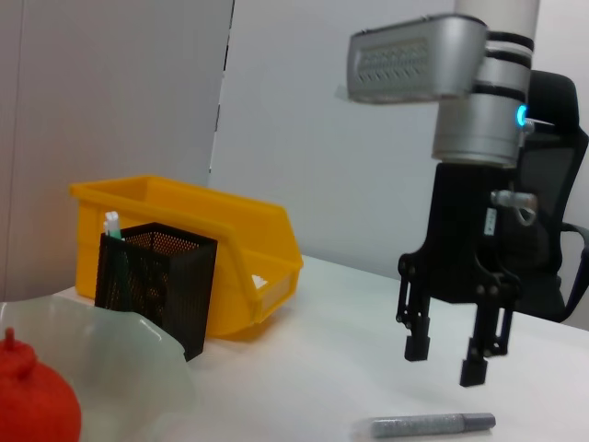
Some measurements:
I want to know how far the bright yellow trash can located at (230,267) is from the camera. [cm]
52 cm
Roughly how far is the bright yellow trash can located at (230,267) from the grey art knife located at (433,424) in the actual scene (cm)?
22 cm
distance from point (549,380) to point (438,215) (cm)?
30 cm
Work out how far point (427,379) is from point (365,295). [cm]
22 cm
